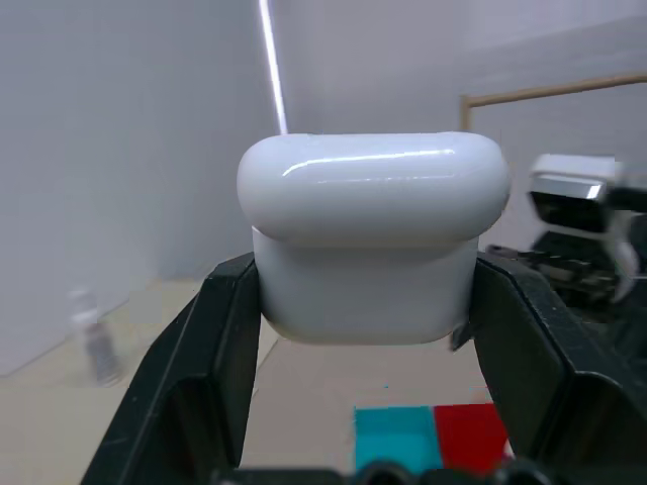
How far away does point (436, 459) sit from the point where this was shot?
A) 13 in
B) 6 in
A
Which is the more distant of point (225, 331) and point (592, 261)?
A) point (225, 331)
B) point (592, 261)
B
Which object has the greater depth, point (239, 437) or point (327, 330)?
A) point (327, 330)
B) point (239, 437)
A
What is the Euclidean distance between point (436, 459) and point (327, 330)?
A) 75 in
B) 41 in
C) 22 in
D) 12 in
D
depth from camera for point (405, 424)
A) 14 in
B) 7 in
A
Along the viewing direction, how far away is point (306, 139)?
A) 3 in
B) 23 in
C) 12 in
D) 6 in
A
